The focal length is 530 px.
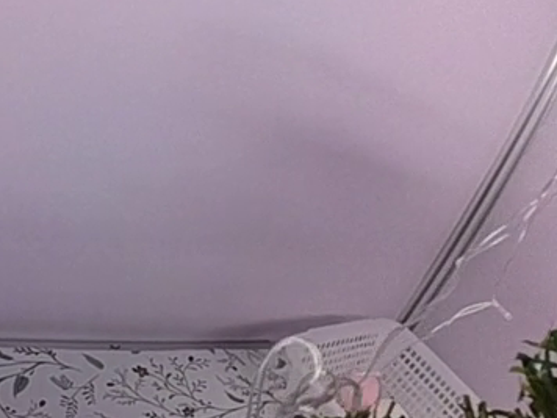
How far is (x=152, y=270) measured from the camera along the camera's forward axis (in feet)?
1.983

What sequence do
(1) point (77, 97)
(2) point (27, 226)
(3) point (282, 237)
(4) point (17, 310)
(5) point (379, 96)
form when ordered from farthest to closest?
(3) point (282, 237)
(5) point (379, 96)
(4) point (17, 310)
(2) point (27, 226)
(1) point (77, 97)

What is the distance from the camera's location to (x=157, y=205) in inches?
22.08

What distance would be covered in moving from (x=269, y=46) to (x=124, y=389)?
40.1cm

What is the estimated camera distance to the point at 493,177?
857 millimetres

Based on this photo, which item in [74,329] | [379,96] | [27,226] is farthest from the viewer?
[379,96]

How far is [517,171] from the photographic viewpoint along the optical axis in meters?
0.845

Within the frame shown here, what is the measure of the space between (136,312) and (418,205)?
44.6 cm

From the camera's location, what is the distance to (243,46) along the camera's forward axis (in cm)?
51.2

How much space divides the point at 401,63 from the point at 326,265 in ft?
0.991

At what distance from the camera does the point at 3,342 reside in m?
0.522

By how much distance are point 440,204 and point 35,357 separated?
2.070 feet

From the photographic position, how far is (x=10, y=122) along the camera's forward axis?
1.411 feet

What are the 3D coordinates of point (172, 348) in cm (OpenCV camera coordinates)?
(-13.3, 17.7, 65.4)

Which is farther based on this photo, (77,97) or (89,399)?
(89,399)

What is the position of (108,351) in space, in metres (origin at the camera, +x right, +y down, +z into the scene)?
(-0.199, 0.168, 0.592)

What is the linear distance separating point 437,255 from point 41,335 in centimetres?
65.8

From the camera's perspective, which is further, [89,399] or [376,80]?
[376,80]

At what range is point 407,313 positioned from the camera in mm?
952

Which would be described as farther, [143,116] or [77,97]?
[143,116]

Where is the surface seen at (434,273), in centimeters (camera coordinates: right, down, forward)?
(27.8, 10.9, 92.1)

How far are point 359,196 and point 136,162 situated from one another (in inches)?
12.64

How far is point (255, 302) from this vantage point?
731 millimetres
